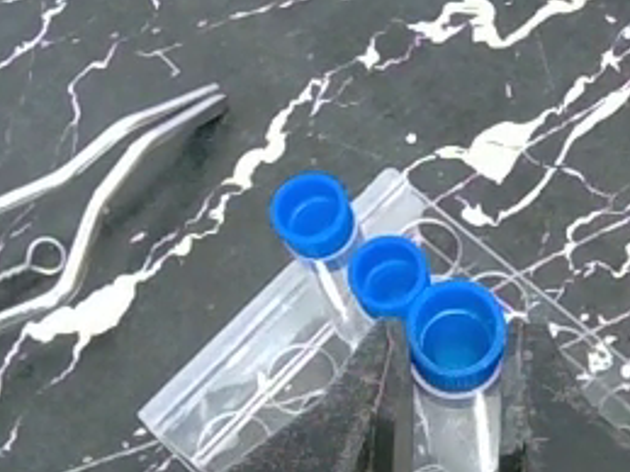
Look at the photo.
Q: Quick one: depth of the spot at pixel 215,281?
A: Roughly 270 millimeters
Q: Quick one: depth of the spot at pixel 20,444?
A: Roughly 261 millimeters
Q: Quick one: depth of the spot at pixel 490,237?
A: Roughly 262 millimeters
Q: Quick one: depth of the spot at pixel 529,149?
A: Roughly 270 millimeters
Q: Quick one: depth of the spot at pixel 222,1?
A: Roughly 306 millimeters
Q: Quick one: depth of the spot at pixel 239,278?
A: Roughly 269 millimeters
